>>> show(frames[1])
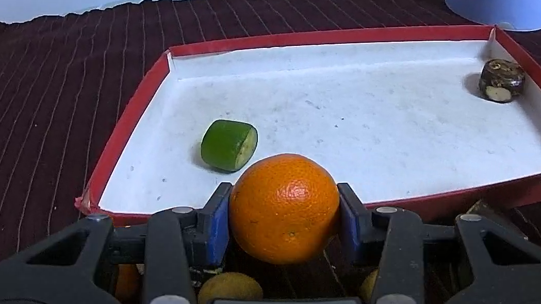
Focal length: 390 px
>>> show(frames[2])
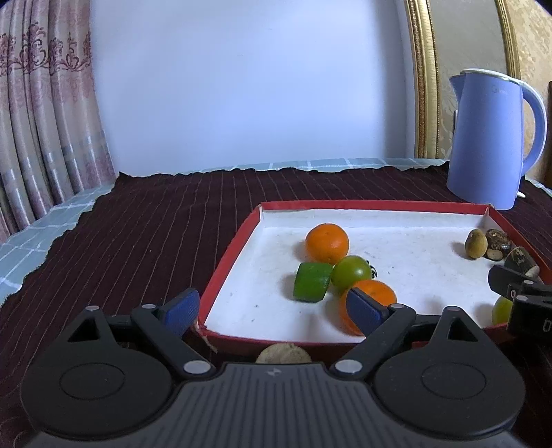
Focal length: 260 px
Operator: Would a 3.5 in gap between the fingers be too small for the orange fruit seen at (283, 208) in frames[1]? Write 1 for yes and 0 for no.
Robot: 0
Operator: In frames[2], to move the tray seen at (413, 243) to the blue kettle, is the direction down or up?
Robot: Up.
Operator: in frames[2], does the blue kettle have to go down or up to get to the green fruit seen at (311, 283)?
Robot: Down.
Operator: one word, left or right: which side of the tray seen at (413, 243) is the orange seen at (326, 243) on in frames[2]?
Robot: Left.
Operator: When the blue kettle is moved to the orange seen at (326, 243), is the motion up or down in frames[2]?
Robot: Down.
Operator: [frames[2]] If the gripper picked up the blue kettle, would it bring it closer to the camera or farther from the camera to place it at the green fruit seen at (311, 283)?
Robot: Closer.
